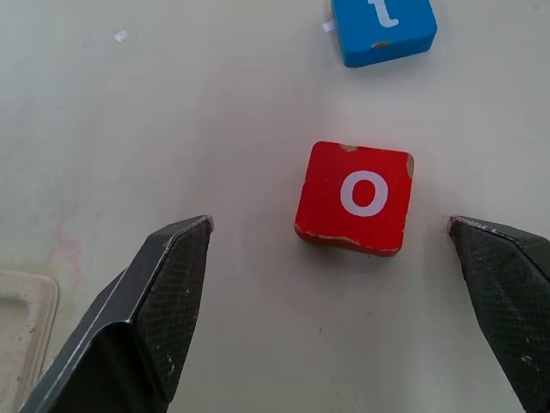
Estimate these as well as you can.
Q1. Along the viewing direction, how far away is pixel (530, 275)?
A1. about 6.7cm

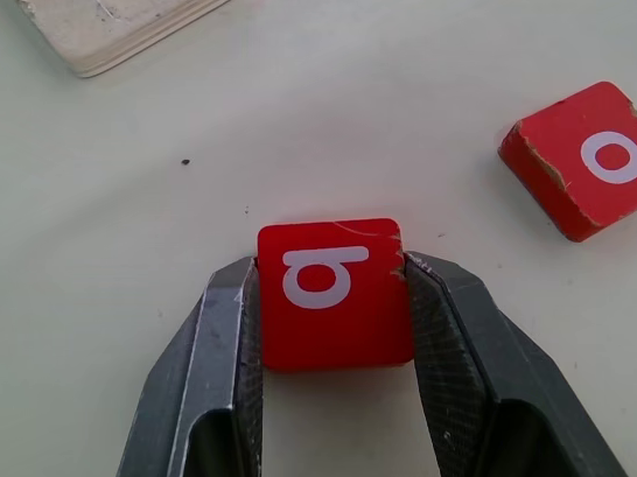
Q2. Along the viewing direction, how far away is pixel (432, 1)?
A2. about 13.3cm

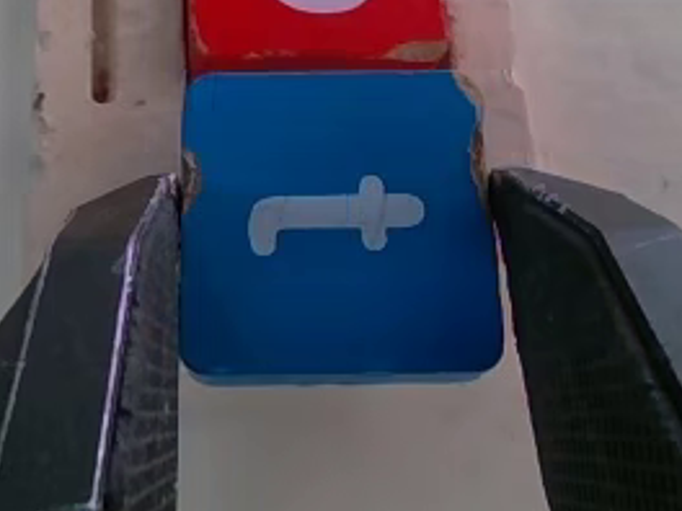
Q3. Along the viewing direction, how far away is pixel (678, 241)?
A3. about 7.7cm

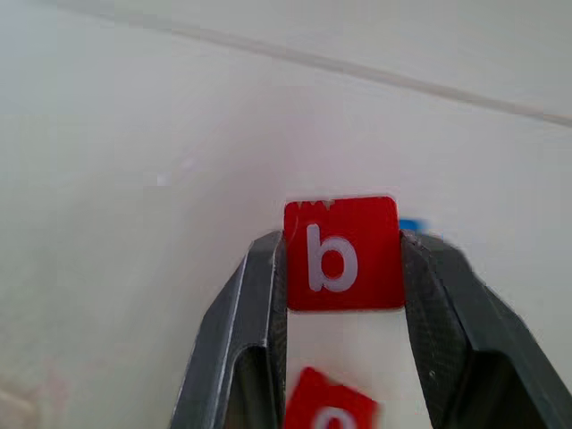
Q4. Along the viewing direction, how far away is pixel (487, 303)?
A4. about 6.3cm

